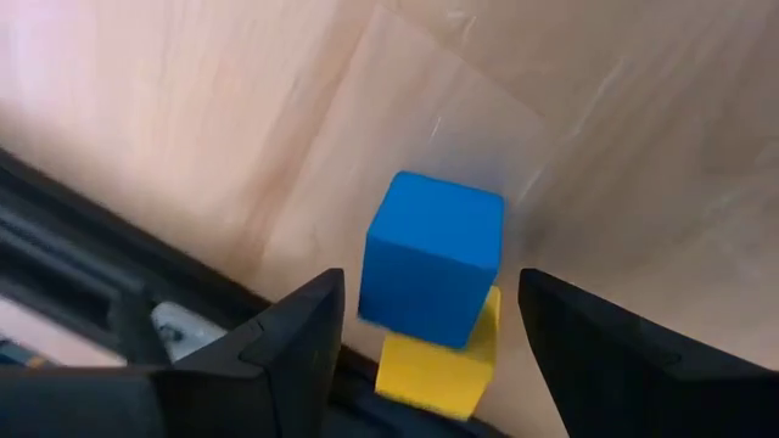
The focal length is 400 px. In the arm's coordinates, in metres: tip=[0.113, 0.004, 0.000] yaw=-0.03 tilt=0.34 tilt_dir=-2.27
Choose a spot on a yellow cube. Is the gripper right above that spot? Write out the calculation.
Yellow cube: at (444, 364)
Spot straight below the gripper: (429, 291)
Gap right in the picture ≈ 0.006 m
Gap up in the picture ≈ -0.006 m
Picture right, in the arm's axes = (cos(yaw), sin(yaw)) = (cos(-0.03), sin(-0.03)) = (1.000, -0.030)
Picture up, in the arm's axes = (-sin(yaw), cos(yaw)) = (0.030, 1.000)
Move = gap right · picture right + gap up · picture up = 0.006 · (1.000, -0.030) + (-0.006) · (0.030, 1.000) = (0.006, -0.006) m
New position = tip + move = (0.113, 0.004) + (0.006, -0.006) = (0.119, -0.002) m
Distance to move = √(0.006² + (-0.006)²) = 0.008 m
Lined up (within 0.02 m)? 0.008 < 0.02, so yes
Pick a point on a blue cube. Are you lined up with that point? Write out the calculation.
Blue cube: at (433, 248)
Spot straight below the gripper: (429, 291)
Gap right in the picture ≈ 0.001 m
Gap up in the picture ≈ 0.028 m
Picture right, in the arm's axes = (cos(yaw), sin(yaw)) = (cos(-0.03), sin(-0.03)) = (1.000, -0.030)
Picture up, in the arm's axes = (-sin(yaw), cos(yaw)) = (0.030, 1.000)
Move = gap right · picture right + gap up · picture up = 0.001 · (1.000, -0.030) + 0.028 · (0.030, 1.000) = (0.002, 0.028) m
New position = tip + move = (0.113, 0.004) + (0.002, 0.028) = (0.115, 0.032) m
Distance to move = √(0.002² + 0.028²) = 0.028 m
Lined up (within 0.02 m)? 0.028 ≥ 0.02, so no
